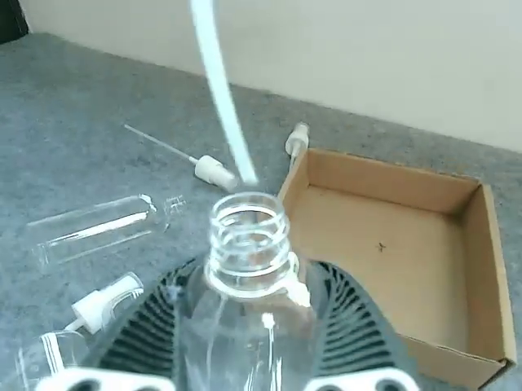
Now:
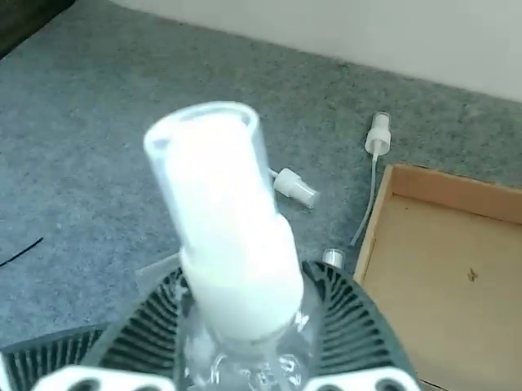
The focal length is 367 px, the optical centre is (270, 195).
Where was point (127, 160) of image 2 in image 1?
[44, 150]
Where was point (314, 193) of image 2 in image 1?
[233, 177]
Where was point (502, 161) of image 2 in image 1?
[404, 164]
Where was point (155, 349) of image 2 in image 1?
on the gripper
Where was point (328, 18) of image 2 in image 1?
[258, 54]
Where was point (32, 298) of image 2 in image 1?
out of view
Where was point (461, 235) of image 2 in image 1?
[369, 216]
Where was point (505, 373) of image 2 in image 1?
[415, 330]
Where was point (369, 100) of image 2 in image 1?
[292, 119]
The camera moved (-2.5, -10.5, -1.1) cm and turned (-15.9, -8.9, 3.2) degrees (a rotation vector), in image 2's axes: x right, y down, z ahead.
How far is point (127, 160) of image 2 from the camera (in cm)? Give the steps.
Same point in image 1: (44, 150)
Lens distortion: small
Without the rotation = (44, 150) rotated by (15.9, 8.9, -3.2) degrees = (99, 60)
Parallax in y = 60 − 160 = -100 px
Pixels from centre = 60 − 195 = -135 px
Depth = (focal length × move down − pixels from centre × move ahead) ÷ parallax = (367 × (-10.5) − (-135) × (-1.1)) ÷ (-100) = (-3853.5 − 148.5) ÷ (-100) = -4002 ÷ (-100) = 40.0 cm
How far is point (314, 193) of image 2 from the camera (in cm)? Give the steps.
Same point in image 1: (233, 177)
Lens distortion: small
Without the rotation = (233, 177) rotated by (15.9, 8.9, -3.2) degrees = (286, 71)
Parallax in y = 71 − 193 = -122 px
Pixels from centre = 71 − 195 = -124 px
Depth = (focal length × move down − pixels from centre × move ahead) ÷ parallax = (367 × (-10.5) − (-124) × (-1.1)) ÷ (-122) = (-3853.5 − 136.4) ÷ (-122) = -3989.9 ÷ (-122) = 32.7 cm
